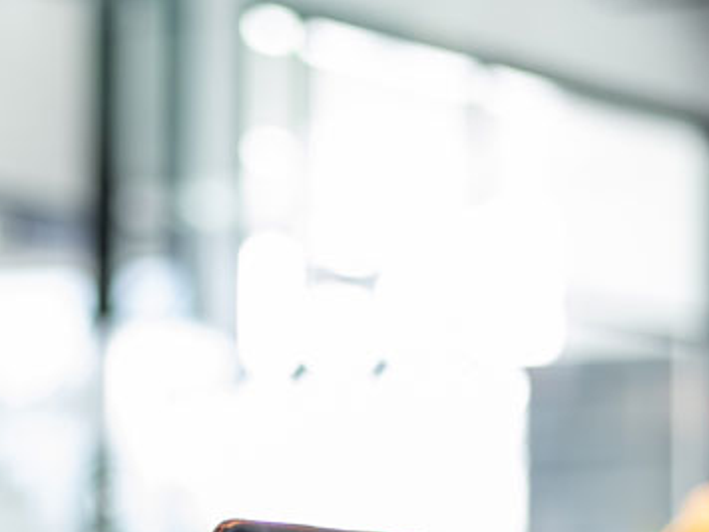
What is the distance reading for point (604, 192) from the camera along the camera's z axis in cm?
749

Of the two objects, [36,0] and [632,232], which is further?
[632,232]

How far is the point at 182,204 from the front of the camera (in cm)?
656

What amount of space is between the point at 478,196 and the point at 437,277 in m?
0.30

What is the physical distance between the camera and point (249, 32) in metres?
6.68

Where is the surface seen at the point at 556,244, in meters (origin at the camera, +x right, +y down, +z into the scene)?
(0.55, -0.06, 7.33)

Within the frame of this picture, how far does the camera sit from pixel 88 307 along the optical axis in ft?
20.8

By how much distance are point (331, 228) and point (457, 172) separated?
493mm

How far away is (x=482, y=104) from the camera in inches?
283

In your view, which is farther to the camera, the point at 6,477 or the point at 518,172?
the point at 518,172

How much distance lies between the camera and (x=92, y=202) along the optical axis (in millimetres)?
6401

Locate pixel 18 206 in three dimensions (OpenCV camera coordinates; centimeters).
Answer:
(-79, -14, 619)

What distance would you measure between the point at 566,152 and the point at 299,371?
1218mm

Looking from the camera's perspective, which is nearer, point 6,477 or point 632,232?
point 6,477

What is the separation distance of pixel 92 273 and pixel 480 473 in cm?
126

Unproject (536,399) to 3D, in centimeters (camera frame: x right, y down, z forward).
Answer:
(49, 36, 717)

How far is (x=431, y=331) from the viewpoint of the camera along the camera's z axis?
6.91 metres

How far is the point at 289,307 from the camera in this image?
662cm

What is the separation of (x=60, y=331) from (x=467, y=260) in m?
1.30

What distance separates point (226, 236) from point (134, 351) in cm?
39

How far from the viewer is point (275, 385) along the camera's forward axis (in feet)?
21.5
